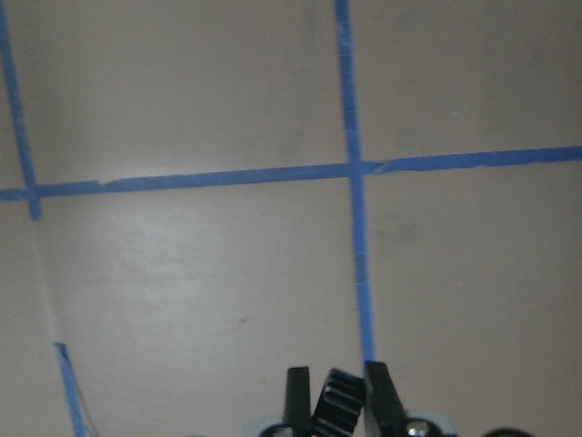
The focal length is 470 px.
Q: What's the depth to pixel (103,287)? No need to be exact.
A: 0.37 metres
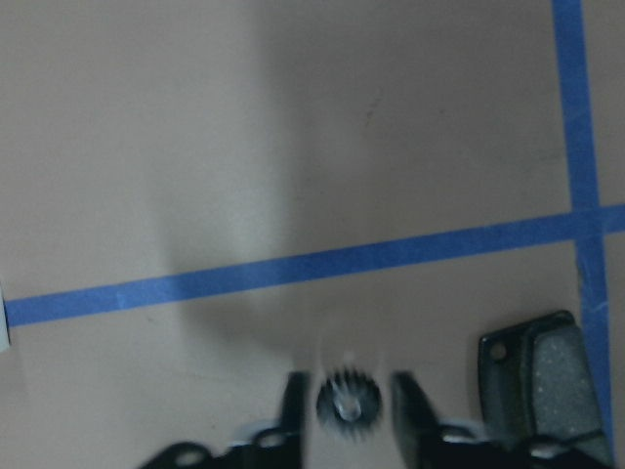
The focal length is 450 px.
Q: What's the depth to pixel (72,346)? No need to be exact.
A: 0.17 metres
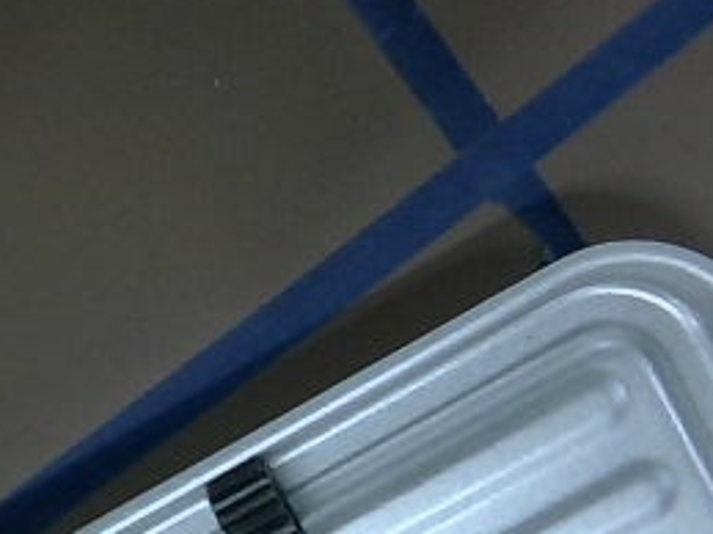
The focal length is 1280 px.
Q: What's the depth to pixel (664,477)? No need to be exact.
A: 0.25 metres
